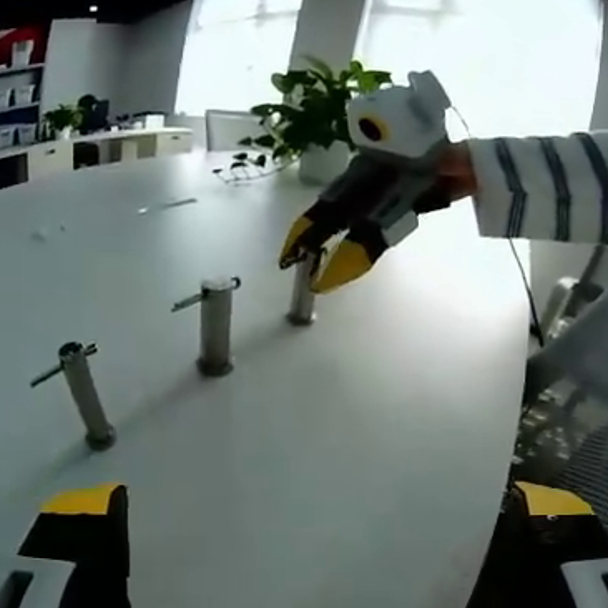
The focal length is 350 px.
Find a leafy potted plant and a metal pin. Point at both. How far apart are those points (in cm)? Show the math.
Leafy potted plant: pixel (306, 125), depth ~ 74.9 cm
Metal pin: pixel (303, 303), depth ~ 29.5 cm
Offset in the image plane ~ 48.7 cm
Depth offset = 74.9 - 29.5 = 45.4 cm
Straight-line distance = sqrt(offset in the image plane**2 + depth offset**2) = sqrt(48.7**2 + 45.4**2) = 66.6 cm
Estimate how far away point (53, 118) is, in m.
1.97
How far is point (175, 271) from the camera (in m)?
0.34
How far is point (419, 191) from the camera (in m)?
0.26
